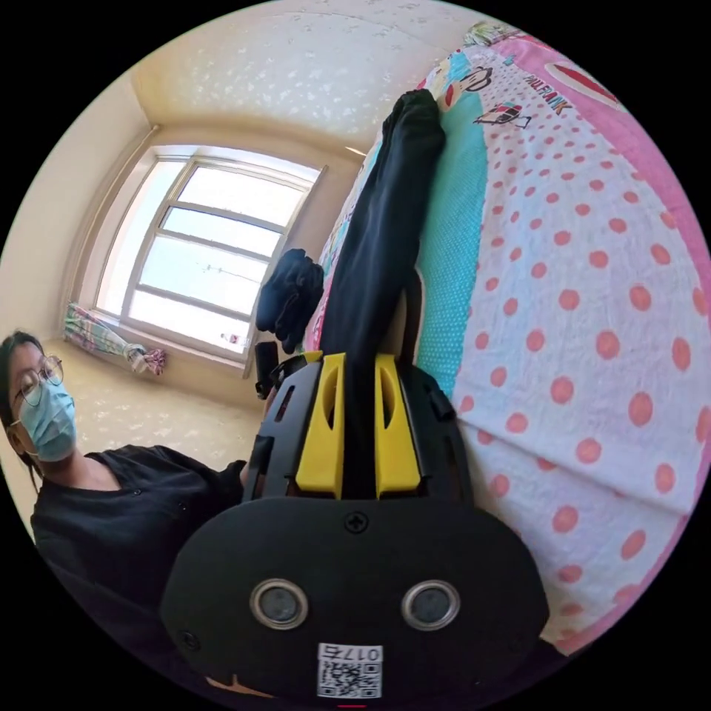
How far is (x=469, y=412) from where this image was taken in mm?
77

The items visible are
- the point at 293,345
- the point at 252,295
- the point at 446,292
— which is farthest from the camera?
the point at 252,295

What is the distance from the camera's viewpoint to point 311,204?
52.75 inches

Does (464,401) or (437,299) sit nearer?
(464,401)

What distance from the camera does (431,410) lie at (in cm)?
8.3

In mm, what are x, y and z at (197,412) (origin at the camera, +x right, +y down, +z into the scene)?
(-1119, 351, 1183)

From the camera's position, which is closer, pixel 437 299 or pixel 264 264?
pixel 437 299

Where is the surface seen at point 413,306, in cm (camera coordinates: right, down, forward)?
(4.2, -4.1, 14.4)

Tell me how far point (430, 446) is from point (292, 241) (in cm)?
169.7

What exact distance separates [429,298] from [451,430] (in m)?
0.089

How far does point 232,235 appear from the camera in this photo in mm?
1400

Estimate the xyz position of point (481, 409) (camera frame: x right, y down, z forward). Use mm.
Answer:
(49, 18, 72)

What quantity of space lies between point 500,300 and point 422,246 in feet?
0.362

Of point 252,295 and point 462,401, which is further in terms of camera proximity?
point 252,295

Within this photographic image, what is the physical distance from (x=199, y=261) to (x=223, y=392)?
115.7 cm

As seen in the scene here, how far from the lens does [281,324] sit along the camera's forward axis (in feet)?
2.388

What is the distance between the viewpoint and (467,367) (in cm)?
8.5

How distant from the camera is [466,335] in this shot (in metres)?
0.091

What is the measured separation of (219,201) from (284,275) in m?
1.563

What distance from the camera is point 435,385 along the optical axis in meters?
0.095

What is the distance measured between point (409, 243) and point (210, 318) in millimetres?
1868

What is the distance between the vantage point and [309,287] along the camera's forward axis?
0.713 metres

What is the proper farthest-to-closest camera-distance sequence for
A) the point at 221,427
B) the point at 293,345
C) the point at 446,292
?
the point at 221,427, the point at 293,345, the point at 446,292
